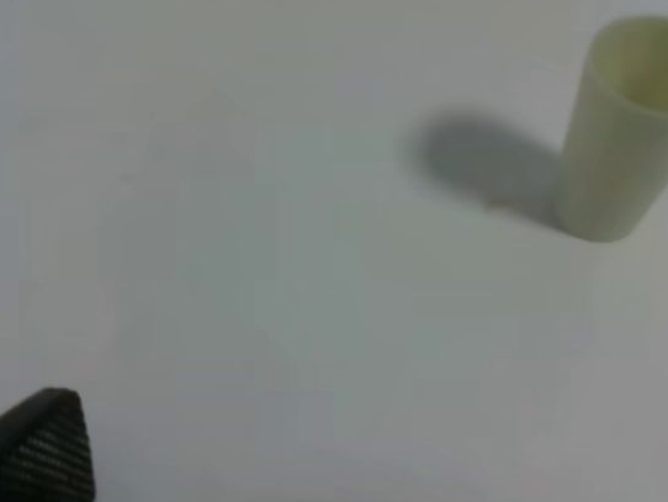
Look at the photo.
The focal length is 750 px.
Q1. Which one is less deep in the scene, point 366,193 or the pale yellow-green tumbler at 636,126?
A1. pale yellow-green tumbler at 636,126

